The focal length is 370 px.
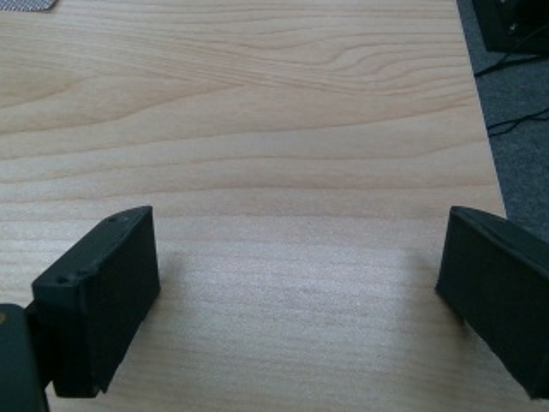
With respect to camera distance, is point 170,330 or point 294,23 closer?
point 170,330

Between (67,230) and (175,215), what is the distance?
0.108 feet

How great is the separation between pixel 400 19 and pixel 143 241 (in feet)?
0.483

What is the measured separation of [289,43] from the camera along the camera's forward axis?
154mm

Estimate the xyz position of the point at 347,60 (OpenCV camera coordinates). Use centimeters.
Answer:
(2.9, -5.8, 15.0)

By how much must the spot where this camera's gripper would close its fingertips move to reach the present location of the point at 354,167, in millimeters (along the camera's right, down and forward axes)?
(20, -21, 13)

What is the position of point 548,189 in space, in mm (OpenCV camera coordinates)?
(669, -40, 916)

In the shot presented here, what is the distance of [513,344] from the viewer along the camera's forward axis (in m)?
0.070

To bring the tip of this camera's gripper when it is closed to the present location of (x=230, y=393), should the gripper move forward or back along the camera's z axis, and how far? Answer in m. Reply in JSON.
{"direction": "back", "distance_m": 0.020}

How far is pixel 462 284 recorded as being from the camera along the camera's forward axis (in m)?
0.084

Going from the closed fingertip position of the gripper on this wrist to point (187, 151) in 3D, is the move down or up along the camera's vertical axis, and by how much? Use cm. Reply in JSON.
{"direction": "up", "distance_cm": 2.7}

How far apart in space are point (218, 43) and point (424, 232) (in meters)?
0.110

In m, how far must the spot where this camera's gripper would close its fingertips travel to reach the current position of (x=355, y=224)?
0.019

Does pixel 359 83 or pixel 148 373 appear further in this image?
pixel 359 83

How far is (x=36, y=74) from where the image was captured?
5.64 inches

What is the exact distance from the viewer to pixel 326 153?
0.419ft

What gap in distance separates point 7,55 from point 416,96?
163 millimetres

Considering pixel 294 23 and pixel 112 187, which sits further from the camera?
pixel 294 23

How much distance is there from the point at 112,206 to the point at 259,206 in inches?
1.84

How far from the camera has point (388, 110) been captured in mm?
137

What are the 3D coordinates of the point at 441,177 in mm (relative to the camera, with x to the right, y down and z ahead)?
(55, -9, 124)

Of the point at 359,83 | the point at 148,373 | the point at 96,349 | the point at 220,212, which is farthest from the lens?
the point at 359,83

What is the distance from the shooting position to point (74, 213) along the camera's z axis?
115 millimetres

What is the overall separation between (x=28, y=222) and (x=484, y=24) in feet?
4.526

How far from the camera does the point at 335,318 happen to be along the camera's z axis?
10.1cm

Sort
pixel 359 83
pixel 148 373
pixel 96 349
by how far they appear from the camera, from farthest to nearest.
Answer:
pixel 359 83 → pixel 148 373 → pixel 96 349

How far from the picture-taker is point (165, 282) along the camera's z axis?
0.346ft
